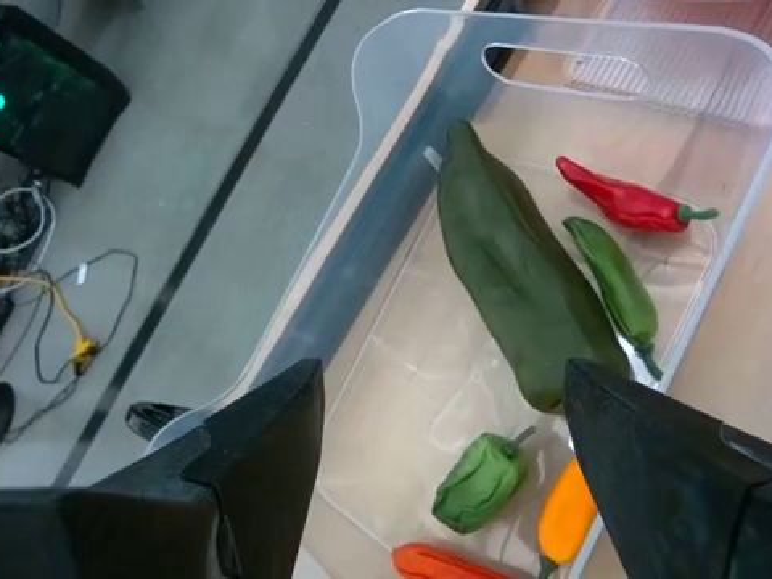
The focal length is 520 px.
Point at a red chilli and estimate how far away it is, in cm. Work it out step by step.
Location: (629, 200)
Opposite edges: (623, 225), (638, 184)
Apparent size = √((638 − 623)² + (225 − 184)²) = 44 px
Physical size ≈ 1.6 cm
Depth = focal length × physical size / apparent size = 520 × 1.6 / 44 = 18.9 cm
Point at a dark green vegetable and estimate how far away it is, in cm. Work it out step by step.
Location: (510, 290)
Opposite edges: (466, 291), (556, 241)
Apparent size = √((556 − 466)² + (291 − 241)²) = 103 px
Physical size ≈ 3.8 cm
Depth = focal length × physical size / apparent size = 520 × 3.8 / 103 = 19.2 cm
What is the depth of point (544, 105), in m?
0.24
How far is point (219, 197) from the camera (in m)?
1.72
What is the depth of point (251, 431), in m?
0.07
